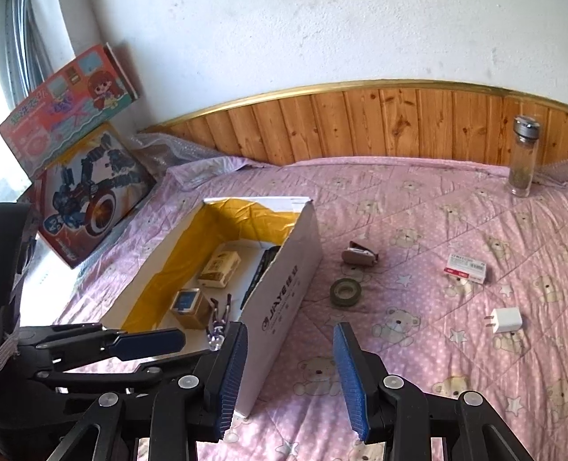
between pixel column 440, row 292 and pixel column 393, row 123 which is further from camera
A. pixel column 440, row 292
B. pixel column 393, row 123
B
Say the depth of pixel column 98, row 403.
A. 0.06 m
B. 0.02 m
C. 0.10 m
D. 0.03 m
A
For this image, determine the depth of pixel column 345, row 169.
A. 0.72 m
B. 0.39 m
A
how far between pixel column 345, row 169 and pixel column 168, row 393
A. 0.17 m
B. 0.35 m
C. 0.72 m
D. 0.08 m
C
At what distance from the camera does pixel column 113, row 70 appear?
A. 1.09 m
B. 0.49 m
C. 0.73 m
D. 0.33 m
C
